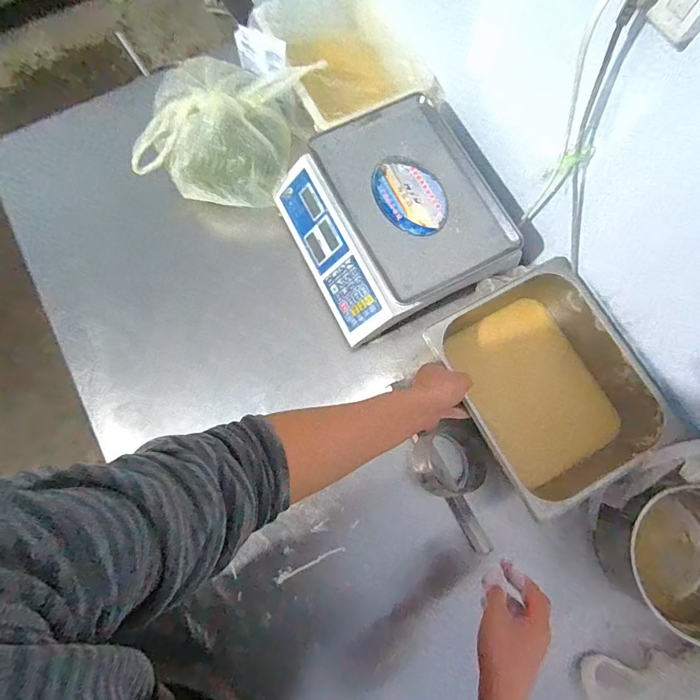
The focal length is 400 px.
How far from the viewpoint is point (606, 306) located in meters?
0.639

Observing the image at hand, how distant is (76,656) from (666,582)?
82.4 centimetres

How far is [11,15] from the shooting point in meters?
1.802

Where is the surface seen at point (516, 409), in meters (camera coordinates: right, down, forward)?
(0.290, 0.104, 0.702)

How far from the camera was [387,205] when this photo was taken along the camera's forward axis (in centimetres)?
66.6

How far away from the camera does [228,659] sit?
593 millimetres

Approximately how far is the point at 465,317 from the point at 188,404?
50.8cm

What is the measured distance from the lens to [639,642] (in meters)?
0.581

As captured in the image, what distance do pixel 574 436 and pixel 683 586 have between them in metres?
0.273

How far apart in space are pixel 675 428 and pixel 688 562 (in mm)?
230

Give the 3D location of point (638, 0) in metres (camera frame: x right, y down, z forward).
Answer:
(0.265, -0.320, 0.371)

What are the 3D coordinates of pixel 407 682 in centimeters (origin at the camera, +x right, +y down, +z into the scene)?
(9.9, 57.6, 69.9)

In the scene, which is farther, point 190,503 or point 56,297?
point 56,297

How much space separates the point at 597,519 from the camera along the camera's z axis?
635 mm

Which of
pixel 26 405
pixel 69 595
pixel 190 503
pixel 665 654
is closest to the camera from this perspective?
pixel 69 595

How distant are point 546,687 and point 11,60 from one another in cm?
290.2

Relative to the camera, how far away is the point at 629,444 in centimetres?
63.8

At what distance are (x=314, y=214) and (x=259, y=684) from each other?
735mm

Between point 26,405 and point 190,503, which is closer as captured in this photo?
point 190,503

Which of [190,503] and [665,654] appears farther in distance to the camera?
[665,654]

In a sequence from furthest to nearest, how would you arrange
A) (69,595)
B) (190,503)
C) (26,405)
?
1. (26,405)
2. (190,503)
3. (69,595)

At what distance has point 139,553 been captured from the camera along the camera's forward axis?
237 mm

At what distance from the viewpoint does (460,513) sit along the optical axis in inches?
25.24
